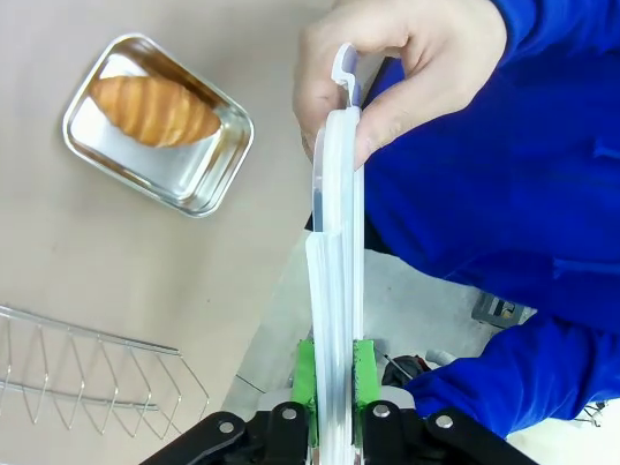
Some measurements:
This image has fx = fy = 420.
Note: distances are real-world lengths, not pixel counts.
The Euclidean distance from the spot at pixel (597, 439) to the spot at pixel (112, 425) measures 540 centimeters.
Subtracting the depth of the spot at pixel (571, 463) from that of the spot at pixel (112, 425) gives -335 centimeters.
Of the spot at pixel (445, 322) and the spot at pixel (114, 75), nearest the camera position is the spot at pixel (114, 75).
